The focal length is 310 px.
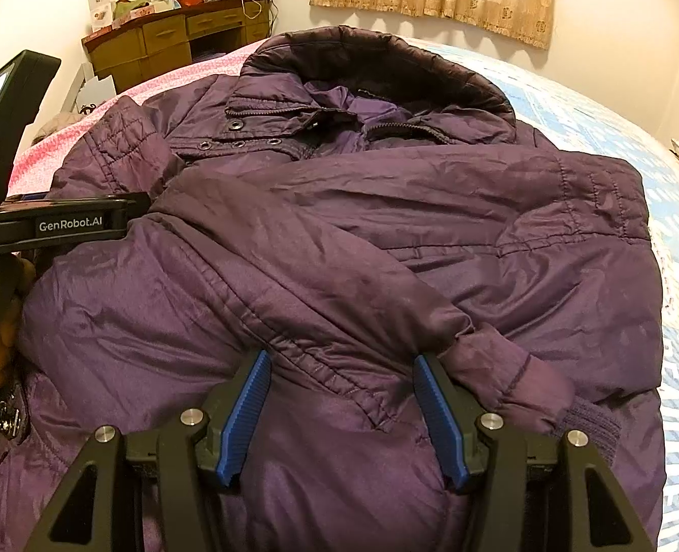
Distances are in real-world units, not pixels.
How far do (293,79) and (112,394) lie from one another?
286 mm

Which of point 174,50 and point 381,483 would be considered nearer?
point 381,483

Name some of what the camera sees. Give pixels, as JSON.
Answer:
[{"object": "large purple padded jacket", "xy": [389, 244]}]

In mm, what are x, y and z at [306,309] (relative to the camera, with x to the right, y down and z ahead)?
(-12, 12, 113)

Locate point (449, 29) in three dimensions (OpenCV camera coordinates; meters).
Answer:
(0.648, -1.455, 1.334)

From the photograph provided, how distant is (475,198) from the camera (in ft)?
0.481

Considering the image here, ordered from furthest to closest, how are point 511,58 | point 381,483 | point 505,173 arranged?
point 511,58 → point 505,173 → point 381,483

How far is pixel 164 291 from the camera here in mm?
114

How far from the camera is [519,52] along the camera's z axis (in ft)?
4.118

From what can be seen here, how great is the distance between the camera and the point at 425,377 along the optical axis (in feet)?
0.312

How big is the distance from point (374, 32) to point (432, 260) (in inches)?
10.00

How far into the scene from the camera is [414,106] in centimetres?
26.3

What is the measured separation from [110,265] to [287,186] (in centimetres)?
9.6

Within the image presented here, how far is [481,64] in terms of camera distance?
24.81 inches

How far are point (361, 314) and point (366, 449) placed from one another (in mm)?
47

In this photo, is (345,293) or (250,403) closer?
(250,403)

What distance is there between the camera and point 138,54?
3.087 feet

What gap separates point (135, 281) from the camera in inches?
4.51
